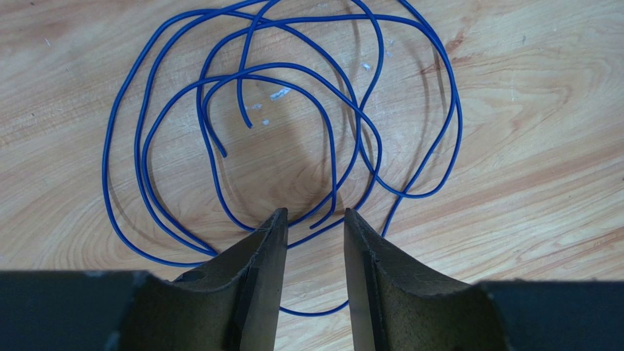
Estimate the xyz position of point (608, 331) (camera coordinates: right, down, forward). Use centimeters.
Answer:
(2.8, 1.4, 3.0)

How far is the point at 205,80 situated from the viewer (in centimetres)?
12.2

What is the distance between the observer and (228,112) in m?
0.132

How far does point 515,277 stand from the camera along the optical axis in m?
0.194

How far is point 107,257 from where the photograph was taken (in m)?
0.146

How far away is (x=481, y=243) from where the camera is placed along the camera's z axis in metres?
0.180

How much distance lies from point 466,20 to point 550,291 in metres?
0.135

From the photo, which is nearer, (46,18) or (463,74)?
(46,18)

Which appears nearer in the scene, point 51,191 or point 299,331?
point 51,191

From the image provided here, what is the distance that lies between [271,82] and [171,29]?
41 millimetres

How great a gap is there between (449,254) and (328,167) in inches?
3.55

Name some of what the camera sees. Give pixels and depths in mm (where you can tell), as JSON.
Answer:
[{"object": "blue cable", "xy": [333, 146]}, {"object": "counter", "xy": [513, 183], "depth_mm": 168}]

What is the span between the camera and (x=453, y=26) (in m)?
0.134

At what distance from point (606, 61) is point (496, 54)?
0.059m

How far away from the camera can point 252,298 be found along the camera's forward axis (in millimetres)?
66

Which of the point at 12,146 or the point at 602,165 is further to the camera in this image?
the point at 602,165

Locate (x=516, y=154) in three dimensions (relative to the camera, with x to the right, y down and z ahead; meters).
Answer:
(0.103, -0.012, 0.162)

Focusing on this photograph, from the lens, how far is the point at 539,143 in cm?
16.2
